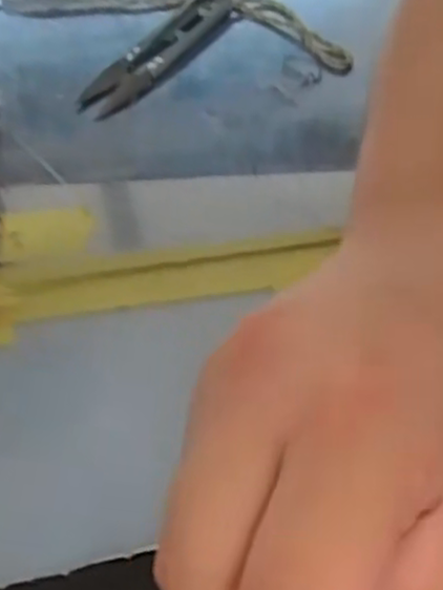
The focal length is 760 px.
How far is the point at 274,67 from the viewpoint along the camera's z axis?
0.374m

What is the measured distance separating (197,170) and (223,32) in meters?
0.091

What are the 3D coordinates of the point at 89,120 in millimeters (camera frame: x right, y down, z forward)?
(-61, -82, 358)

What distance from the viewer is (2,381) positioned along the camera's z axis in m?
0.292

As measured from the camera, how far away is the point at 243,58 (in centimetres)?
37.7

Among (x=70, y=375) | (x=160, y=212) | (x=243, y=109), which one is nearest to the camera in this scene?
(x=70, y=375)

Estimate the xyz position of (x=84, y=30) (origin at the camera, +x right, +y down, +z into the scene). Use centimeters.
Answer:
(-7.1, -13.8, 39.5)

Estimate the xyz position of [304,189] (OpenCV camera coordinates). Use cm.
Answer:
(3.7, -4.7, 33.5)

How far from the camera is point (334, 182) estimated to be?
33.5cm

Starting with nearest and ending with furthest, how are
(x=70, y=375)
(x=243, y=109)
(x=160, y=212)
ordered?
(x=70, y=375)
(x=160, y=212)
(x=243, y=109)

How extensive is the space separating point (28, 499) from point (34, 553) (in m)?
0.019

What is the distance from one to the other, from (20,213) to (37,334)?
59 mm

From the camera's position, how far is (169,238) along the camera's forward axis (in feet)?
1.054

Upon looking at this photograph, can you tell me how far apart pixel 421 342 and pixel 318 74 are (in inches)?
9.74

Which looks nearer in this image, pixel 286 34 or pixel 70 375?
pixel 70 375

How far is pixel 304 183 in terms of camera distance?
0.336 meters

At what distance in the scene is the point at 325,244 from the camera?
1.043 feet

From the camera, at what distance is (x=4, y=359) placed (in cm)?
29.6

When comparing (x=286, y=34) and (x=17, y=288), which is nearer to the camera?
(x=17, y=288)

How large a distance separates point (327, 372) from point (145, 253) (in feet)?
0.583

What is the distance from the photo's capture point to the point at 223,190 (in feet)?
1.096

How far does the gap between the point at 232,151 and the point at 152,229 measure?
2.28 inches
